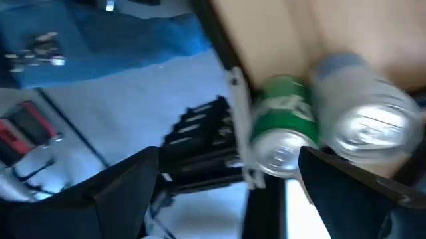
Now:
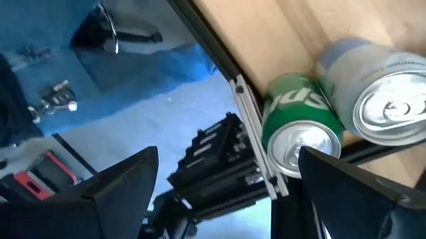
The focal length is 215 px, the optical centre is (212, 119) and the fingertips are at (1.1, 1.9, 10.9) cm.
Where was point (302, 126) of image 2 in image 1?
[287, 134]
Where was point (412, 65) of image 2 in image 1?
[394, 100]
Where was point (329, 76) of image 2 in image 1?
[320, 88]
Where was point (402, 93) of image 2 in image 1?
[378, 121]
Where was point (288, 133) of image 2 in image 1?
[274, 137]
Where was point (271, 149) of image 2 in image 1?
[255, 148]
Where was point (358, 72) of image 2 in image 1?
[345, 93]
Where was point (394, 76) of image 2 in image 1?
[376, 105]
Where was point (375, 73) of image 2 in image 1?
[360, 98]
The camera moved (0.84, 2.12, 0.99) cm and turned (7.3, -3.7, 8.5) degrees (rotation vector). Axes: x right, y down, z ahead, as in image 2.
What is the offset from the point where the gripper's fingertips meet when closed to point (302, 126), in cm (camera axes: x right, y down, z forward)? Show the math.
Same point in image 1: (287, 134)
Lens distortion: small
With the camera's turn undone = (287, 134) rotated by (-7.3, 3.7, -8.5) degrees = (308, 150)
Parallax in y = 150 - 126 = 24 px
Pixels from centre = 150 - 119 = 31 px
Depth = (focal length · move down - pixels from centre · move ahead) / parallax = (215 · 2.12 - 31 · 0.99) / 24 = (455.8 - 30.69) / 24 = 425.11 / 24 = 17.7 cm
Right of the camera = (x - centre x) · depth / focal length = (302 - 212) · 17.7 / 215 = 7.4 cm
Down from the camera = (y - centre y) · depth / focal length = (126 - 119) · 17.7 / 215 = 0.6 cm
Offset = (right, down, depth) - fingertips = (7.4, 0.6, 17.7) - (1.1, 1.9, 10.9) = (6.3, -1.3, 6.8) cm
Would the fingertips close on that exact spot? no
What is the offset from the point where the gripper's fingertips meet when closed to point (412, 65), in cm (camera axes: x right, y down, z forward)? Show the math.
Same point in image 1: (394, 100)
Lens distortion: small
With the camera's turn undone = (394, 100) rotated by (-7.3, 3.7, -8.5) degrees = (414, 98)
Parallax in y = 98 - 65 = 33 px
Pixels from centre = 98 - 119 = -21 px
Depth = (focal length · move down - pixels from centre · move ahead) / parallax = (215 · 2.12 - (-21) · 0.99) / 33 = (455.8 - (-20.79)) / 33 = 476.59 / 33 = 14.4 cm
Right of the camera ≈ 13.6 cm
Down from the camera ≈ -3.7 cm
Offset = (right, down, depth) - fingertips = (13.6, -3.7, 14.4) - (1.1, 1.9, 10.9) = (12.5, -5.6, 3.5) cm
Would the fingertips close on that exact spot? no
